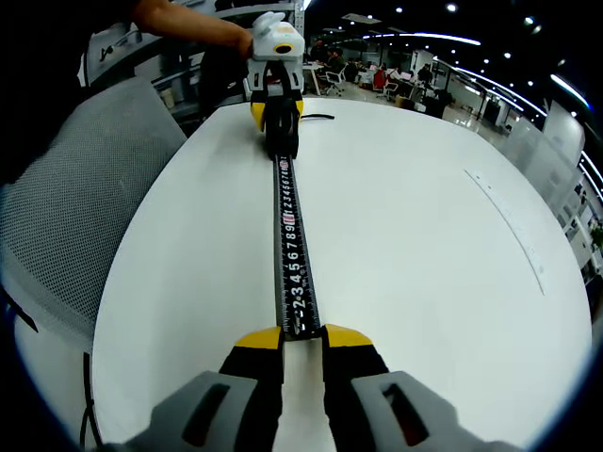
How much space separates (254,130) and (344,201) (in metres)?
0.26

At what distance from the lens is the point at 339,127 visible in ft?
1.21

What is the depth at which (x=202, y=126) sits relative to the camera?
394mm

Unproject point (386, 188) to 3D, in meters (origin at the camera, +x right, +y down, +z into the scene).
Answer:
(0.105, -0.058, 0.237)

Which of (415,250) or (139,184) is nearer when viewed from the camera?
(415,250)

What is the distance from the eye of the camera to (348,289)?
5.93 inches

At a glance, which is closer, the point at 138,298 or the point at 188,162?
the point at 138,298

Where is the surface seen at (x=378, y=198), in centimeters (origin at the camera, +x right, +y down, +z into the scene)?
(8.7, -4.2, 22.3)

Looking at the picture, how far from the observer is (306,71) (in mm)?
3147

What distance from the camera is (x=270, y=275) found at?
15.7cm

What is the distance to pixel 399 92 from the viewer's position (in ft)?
11.45

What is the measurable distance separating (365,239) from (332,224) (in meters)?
0.04

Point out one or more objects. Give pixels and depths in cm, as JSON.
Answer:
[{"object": "case", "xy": [281, 132], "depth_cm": 24.0}]

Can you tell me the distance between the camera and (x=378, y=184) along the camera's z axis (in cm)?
24.1

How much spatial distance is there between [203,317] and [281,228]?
101mm

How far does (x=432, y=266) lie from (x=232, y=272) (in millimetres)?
186

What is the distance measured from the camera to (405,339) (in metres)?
0.12

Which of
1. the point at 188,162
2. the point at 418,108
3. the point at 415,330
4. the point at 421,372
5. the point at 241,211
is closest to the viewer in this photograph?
the point at 421,372
